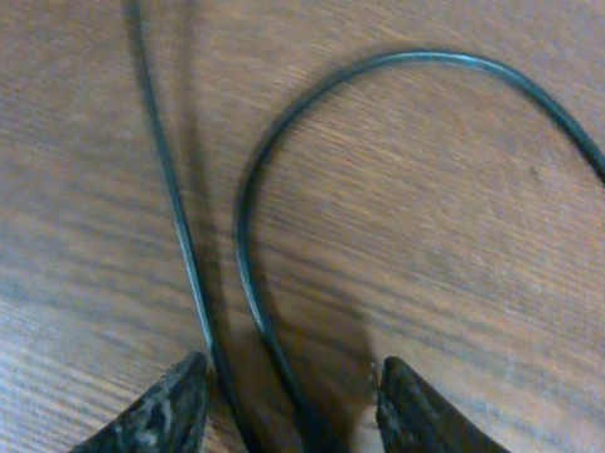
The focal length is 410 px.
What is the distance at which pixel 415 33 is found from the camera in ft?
0.397

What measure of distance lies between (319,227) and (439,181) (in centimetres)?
3.6

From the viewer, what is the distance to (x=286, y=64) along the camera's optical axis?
0.116 meters

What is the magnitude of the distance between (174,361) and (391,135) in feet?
0.272

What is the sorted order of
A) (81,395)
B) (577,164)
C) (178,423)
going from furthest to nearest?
(577,164)
(81,395)
(178,423)

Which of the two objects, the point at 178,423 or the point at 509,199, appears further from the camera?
the point at 509,199

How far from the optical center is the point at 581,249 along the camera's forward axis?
114 mm

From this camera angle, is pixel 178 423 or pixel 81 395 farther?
pixel 81 395

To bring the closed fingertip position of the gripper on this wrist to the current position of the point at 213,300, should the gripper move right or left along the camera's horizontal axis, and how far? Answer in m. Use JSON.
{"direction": "left", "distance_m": 0.021}

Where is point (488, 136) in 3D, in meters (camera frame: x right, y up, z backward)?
(0.053, 0.026, -0.117)

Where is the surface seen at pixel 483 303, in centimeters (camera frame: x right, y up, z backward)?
(4.8, -2.1, -10.9)

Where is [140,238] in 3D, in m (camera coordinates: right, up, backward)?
(-0.041, -0.003, -0.104)

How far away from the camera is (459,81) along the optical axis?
0.392 feet

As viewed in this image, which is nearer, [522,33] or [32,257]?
[32,257]

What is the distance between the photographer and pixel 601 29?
0.417 ft

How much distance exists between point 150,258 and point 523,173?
10.5 cm

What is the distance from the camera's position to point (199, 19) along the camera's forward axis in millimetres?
116

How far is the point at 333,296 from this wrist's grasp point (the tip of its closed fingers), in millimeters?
22

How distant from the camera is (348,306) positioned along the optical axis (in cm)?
10.6

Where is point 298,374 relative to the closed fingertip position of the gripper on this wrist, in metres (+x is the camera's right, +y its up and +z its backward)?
(0.000, -0.002, -0.007)

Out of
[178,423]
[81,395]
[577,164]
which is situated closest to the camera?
[178,423]

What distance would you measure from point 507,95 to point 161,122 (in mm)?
99

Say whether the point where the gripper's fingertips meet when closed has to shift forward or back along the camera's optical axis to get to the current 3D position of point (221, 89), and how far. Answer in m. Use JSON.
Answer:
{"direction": "forward", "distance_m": 0.018}

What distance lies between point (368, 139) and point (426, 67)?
2.9cm

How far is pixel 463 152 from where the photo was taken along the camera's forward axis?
116 mm

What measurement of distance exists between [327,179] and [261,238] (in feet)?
0.078

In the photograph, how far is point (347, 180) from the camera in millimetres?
111
